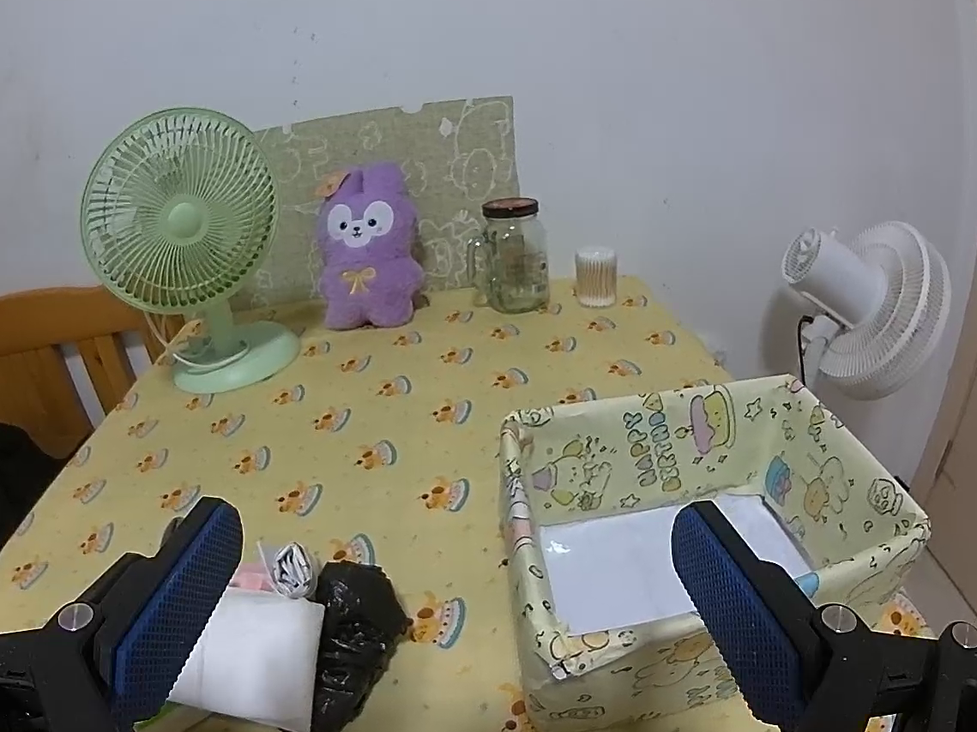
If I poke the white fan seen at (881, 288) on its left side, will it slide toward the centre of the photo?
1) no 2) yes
1
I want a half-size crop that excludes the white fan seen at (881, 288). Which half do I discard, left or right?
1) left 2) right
2
